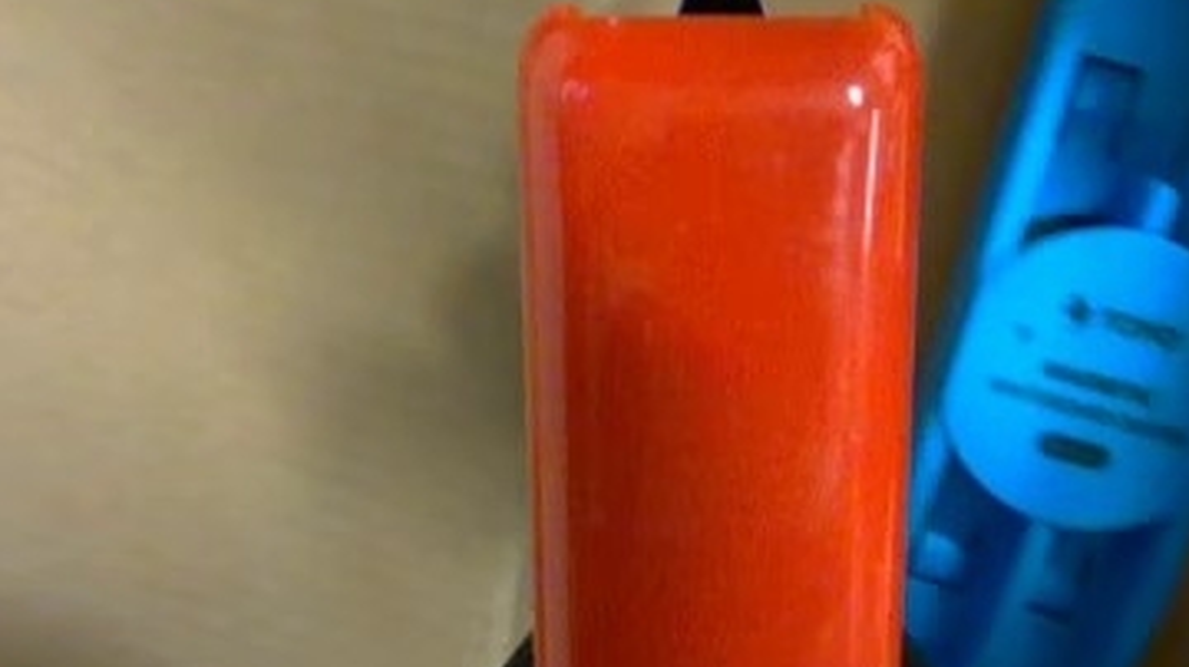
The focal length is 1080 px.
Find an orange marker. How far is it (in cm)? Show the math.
Location: (715, 127)
Opposite edges: (530, 389), (909, 389)
Size in pixels = 909 - 530 = 379 px
True size ≈ 2.1 cm
Distance from the camera = focal length · true size / size in pixels = 1080 · 2.1 / 379 = 6.0 cm
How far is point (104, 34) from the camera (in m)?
0.12
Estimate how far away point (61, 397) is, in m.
0.13
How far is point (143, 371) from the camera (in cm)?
12.5
